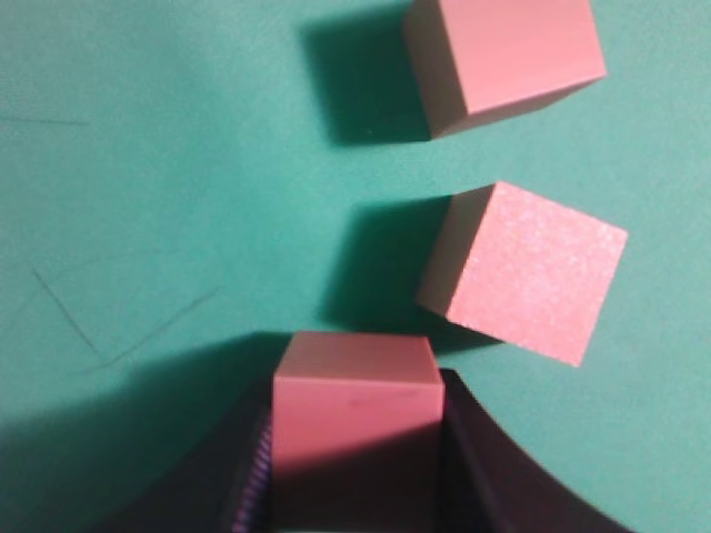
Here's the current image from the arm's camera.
Query: What's the distance from my viewpoint to the spot at pixel (x=290, y=496), in centimeters?
Result: roughly 9.7 centimetres
Query: What's the distance from my viewpoint to the spot at pixel (x=153, y=465), in centimeters?
Result: roughly 13.5 centimetres
Query: What's the distance from my viewpoint to the spot at pixel (x=470, y=76), in centimeters?
Result: roughly 11.2 centimetres
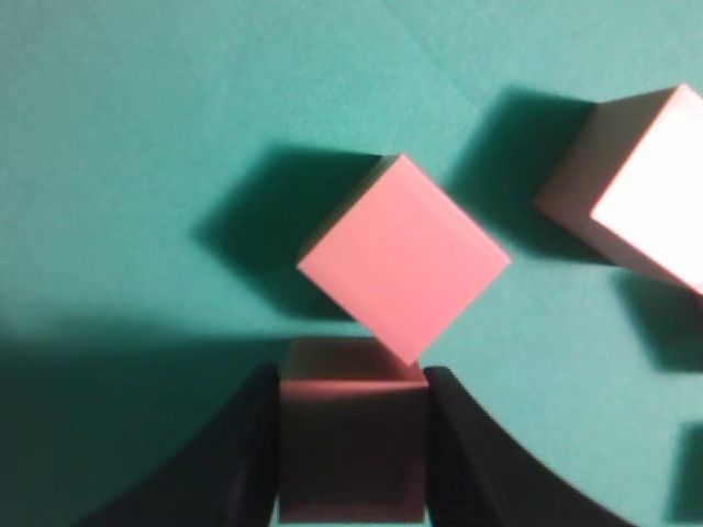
Query: What's the distance from my viewpoint to the spot at pixel (x=112, y=87), in centimeters?
Result: roughly 12.8 centimetres
Query: What's the distance from my viewpoint to the spot at pixel (x=148, y=511), in centimeters?
Result: roughly 6.7 centimetres
Query: What's the distance from my viewpoint to the spot at pixel (x=122, y=33), in centimeters?
Result: roughly 12.6 centimetres
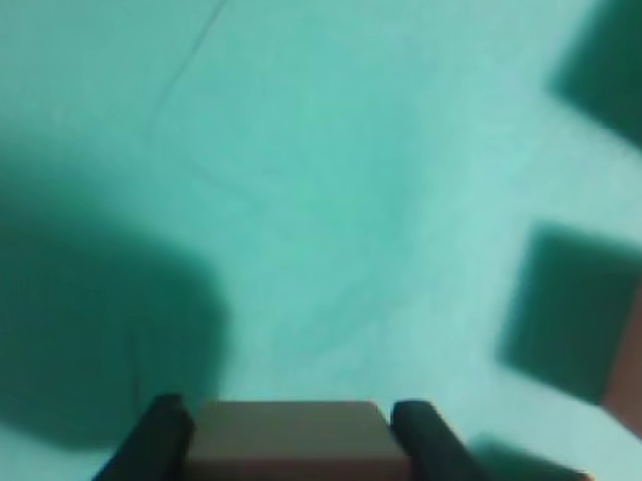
Query: What's the distance from my viewpoint to the spot at pixel (x=422, y=319), in centimeters?
Result: roughly 16.1 centimetres
Query: What's the distance from my viewpoint to the spot at pixel (x=471, y=343), in centimeters?
Result: roughly 16.4 centimetres
Query: What's the distance from my viewpoint to the spot at pixel (x=372, y=461), in centimeters?
Result: roughly 9.9 centimetres
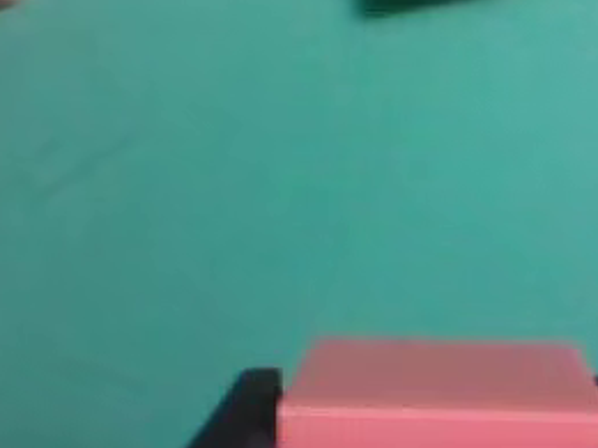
Query: What's the distance from my viewpoint to the spot at pixel (x=537, y=159), in centimeters?
Result: roughly 25.6 centimetres
Query: What's the distance from my viewpoint to the spot at pixel (x=502, y=17), in centimeters?
Result: roughly 25.6 centimetres
Query: What's the distance from my viewpoint to the spot at pixel (x=95, y=407), in centimeters?
Result: roughly 27.3 centimetres
